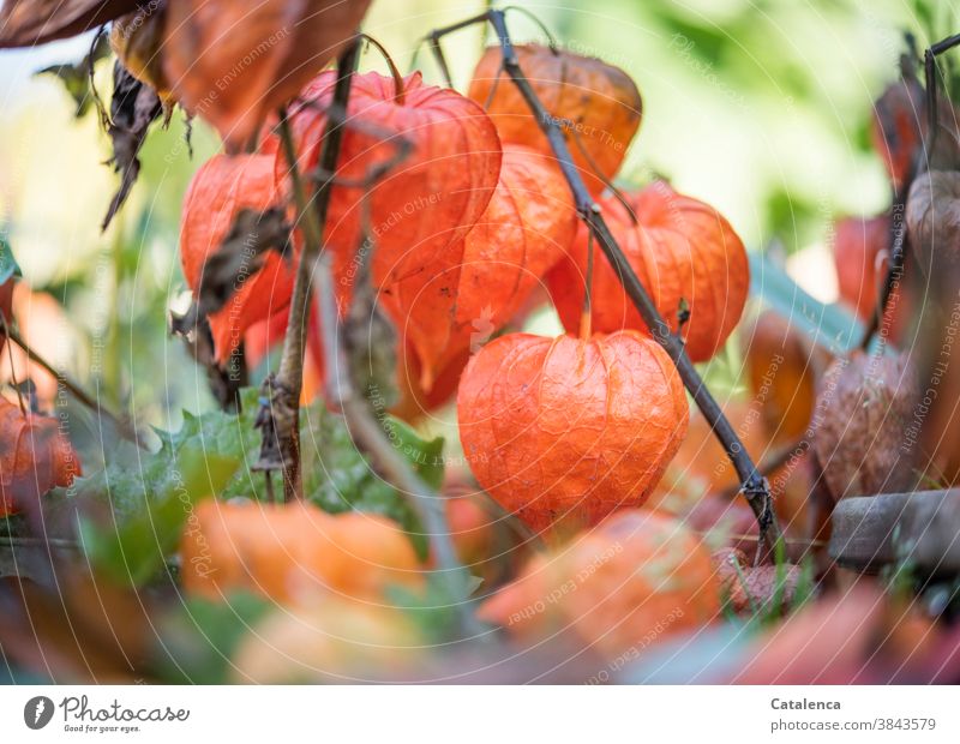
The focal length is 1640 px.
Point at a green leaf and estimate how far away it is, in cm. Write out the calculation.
Location: (233, 475)
Opposite edges: (82, 515), (442, 447)
Apparent span = √((442 - 82)² + (515 - 447)²) = 366 px
Real span ≈ 7.4 cm
Distance from the camera = focal length × real span / apparent span = 1640 × 7.4 / 366 = 33.2 cm
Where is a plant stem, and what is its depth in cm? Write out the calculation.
Location: (297, 323)
Opposite edges: (286, 499), (354, 42)
Apparent span = √((354 - 286)² + (499 - 42)²) = 462 px
Real span ≈ 9.3 cm
Distance from the camera = focal length × real span / apparent span = 1640 × 9.3 / 462 = 33.0 cm
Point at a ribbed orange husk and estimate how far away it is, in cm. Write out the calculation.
Location: (490, 265)
Opposite edges: (420, 383), (559, 172)
Apparent span = √((559 - 420)² + (383 - 172)²) = 253 px
Real span ≈ 5.2 cm
Distance from the camera = focal length × real span / apparent span = 1640 × 5.2 / 253 = 33.7 cm
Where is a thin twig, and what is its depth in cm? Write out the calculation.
Location: (639, 293)
Opposite edges: (485, 15), (778, 538)
Apparent span = √((778 - 485)² + (538 - 15)²) = 599 px
Real span ≈ 12.4 cm
Distance from the camera = focal length × real span / apparent span = 1640 × 12.4 / 599 = 33.9 cm
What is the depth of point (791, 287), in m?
0.354
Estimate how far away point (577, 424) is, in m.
0.330
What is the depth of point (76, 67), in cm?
33.5
